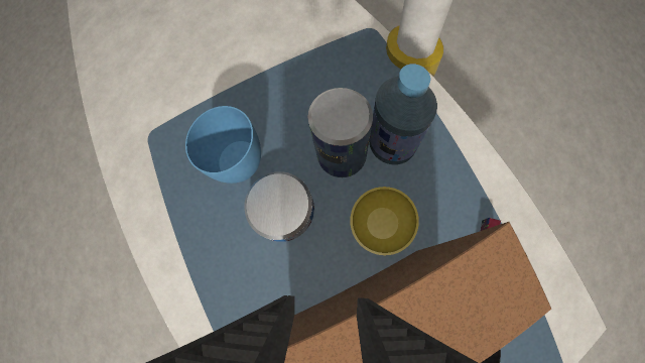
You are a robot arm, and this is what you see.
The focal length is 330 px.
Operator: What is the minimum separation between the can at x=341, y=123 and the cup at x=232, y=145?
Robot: 7 centimeters
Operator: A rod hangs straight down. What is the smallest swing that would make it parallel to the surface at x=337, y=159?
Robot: 0 degrees
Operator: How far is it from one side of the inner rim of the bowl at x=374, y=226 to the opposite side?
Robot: 8 centimeters
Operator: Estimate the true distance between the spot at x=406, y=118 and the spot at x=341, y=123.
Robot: 7 centimeters
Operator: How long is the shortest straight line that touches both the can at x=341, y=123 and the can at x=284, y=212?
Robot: 3 centimeters
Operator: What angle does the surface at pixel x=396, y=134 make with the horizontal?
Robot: 90 degrees
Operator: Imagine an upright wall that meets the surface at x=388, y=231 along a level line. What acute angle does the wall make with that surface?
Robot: 88 degrees
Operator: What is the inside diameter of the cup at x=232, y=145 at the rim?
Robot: 8 centimeters
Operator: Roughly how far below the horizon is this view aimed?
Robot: 74 degrees
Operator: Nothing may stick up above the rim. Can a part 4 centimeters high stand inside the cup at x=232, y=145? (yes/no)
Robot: yes
